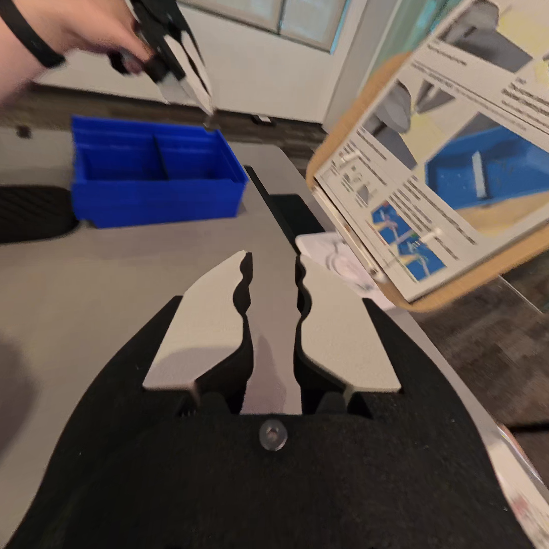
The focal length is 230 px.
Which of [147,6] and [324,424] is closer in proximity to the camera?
[324,424]

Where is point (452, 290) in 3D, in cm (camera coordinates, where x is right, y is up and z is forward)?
(21.5, -2.0, 27.9)

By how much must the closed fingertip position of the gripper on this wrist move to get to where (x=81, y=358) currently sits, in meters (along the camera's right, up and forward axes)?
(-0.249, -0.119, 0.155)

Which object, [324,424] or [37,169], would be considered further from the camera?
[37,169]

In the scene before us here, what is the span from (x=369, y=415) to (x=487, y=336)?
2.114 meters

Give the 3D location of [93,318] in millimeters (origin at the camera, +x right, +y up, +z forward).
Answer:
(-260, -63, 330)

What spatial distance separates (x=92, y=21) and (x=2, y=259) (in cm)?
34.5

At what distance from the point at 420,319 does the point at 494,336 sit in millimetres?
583

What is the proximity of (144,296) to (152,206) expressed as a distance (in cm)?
16.7

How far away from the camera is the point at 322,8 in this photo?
2371mm

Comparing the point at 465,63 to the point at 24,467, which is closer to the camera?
the point at 24,467

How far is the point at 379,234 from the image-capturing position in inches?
13.52

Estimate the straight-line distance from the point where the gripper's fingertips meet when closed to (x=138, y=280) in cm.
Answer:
32.9

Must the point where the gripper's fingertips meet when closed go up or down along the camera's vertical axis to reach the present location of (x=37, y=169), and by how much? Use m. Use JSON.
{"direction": "up", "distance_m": 0.202}

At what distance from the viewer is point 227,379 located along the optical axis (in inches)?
2.67

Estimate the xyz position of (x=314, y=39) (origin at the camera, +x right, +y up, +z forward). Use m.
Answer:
(0.444, 2.592, 2.545)

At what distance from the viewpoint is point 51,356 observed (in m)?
0.291

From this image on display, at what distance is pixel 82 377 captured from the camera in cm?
28.6

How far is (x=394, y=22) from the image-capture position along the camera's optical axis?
246.0cm

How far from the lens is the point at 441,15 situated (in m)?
2.916

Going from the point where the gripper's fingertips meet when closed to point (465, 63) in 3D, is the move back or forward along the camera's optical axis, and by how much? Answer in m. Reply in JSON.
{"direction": "forward", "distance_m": 0.140}

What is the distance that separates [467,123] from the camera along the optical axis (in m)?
0.277

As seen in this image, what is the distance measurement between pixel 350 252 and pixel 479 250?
0.301 meters

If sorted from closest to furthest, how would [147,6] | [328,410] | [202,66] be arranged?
[328,410] < [147,6] < [202,66]

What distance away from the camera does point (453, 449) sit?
0.165 ft

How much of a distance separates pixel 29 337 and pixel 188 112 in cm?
284.6

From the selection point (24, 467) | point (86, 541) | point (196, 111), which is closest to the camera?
point (86, 541)
